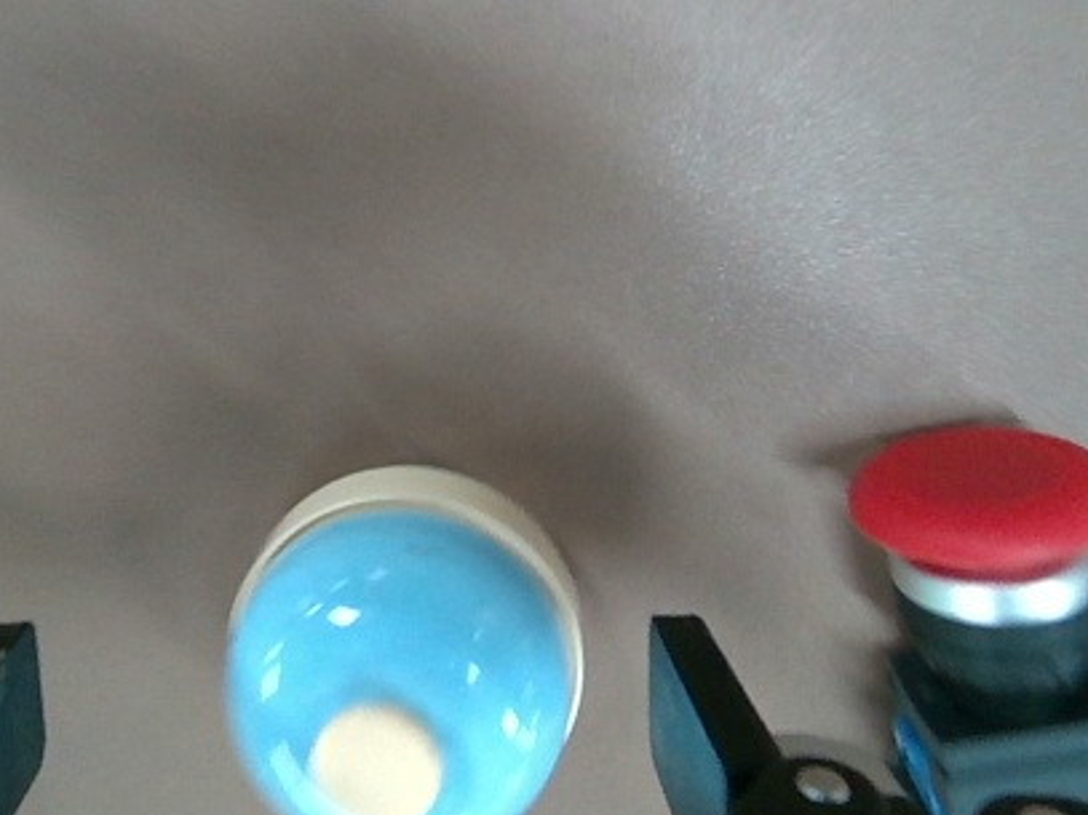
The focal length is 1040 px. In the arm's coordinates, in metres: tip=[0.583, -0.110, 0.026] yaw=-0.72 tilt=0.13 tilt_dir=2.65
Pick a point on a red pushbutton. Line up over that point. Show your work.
Red pushbutton: at (979, 503)
Spot straight below the gripper: (344, 637)
Error right in the picture ≈ 0.094 m
Error up in the picture ≈ 0.026 m
Picture right, in the arm's axes = (cos(yaw), sin(yaw)) = (cos(-0.72), sin(-0.72)) = (0.752, -0.659)
Picture up, in the arm's axes = (-sin(yaw), cos(yaw)) = (0.659, 0.752)
Move = error right × picture right + error up × picture up = 0.094 × (0.752, -0.659) + 0.026 × (0.659, 0.752) = (0.088, -0.042) m
New position = tip + move = (0.583, -0.110) + (0.088, -0.042) = (0.671, -0.152) m
Length of the move = √(0.088² + (-0.042)²) = 0.098 m
Lined up to begin with (within 0.02 m)? 0.098 ≥ 0.02, so no
